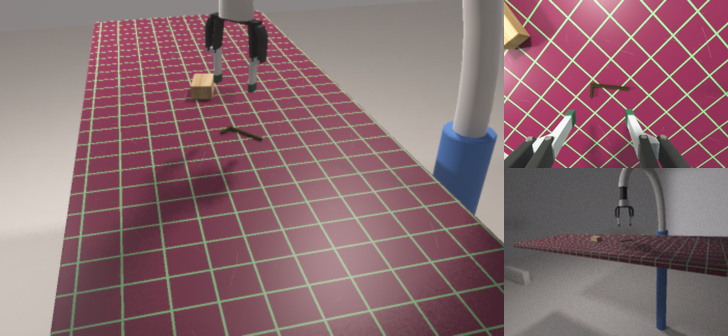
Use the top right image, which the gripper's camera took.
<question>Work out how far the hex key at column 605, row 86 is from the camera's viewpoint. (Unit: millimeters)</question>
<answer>236</answer>
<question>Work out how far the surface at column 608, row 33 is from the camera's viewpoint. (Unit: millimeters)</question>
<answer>218</answer>
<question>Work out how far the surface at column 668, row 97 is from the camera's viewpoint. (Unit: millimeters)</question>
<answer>253</answer>
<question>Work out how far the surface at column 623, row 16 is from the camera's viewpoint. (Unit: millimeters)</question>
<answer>213</answer>
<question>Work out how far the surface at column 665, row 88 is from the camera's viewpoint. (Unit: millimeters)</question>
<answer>248</answer>
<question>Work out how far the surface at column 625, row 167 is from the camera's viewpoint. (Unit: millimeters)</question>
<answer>291</answer>
